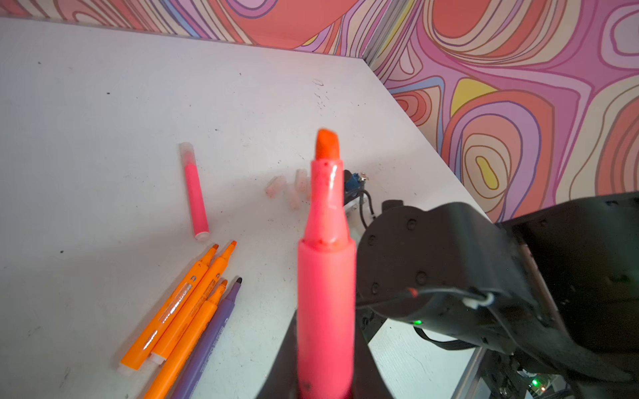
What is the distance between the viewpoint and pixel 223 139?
353 millimetres

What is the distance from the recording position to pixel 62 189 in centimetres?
23.4

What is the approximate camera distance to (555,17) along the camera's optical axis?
46.1 cm

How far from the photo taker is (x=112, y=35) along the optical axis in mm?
362

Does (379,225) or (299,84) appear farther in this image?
(299,84)

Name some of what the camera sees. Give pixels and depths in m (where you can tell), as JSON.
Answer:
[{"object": "pink-red plastic marker pen", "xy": [326, 294]}, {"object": "orange pens", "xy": [187, 311], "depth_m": 0.218}]

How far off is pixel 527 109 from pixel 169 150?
0.739 m

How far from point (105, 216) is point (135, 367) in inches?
5.75

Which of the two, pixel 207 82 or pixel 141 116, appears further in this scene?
pixel 207 82

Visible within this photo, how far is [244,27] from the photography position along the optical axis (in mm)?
510

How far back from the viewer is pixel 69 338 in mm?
187

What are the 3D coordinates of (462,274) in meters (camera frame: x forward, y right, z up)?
(0.094, 0.059, -0.031)

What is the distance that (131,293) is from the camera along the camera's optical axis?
21.7 centimetres

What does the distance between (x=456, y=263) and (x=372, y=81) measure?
2.302 ft

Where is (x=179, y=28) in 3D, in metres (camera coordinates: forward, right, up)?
(0.446, -0.285, 0.314)

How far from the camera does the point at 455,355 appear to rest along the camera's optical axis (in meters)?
0.340

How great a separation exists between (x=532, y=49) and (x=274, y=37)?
598 mm

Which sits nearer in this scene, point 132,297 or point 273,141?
point 132,297
